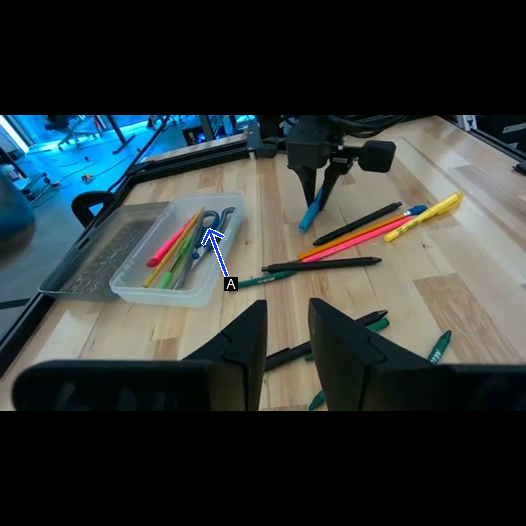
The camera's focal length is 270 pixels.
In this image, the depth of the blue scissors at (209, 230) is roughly four hundred fourteen millimetres.
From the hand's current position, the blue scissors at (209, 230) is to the left.
